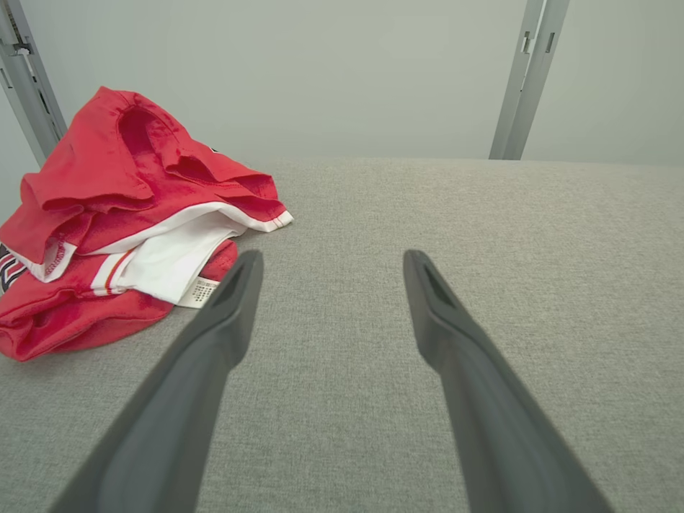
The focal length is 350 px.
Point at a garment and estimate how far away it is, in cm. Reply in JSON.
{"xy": [73, 313], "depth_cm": 23.5}
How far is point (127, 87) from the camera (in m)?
0.737
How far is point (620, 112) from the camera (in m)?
0.704
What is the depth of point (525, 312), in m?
0.245
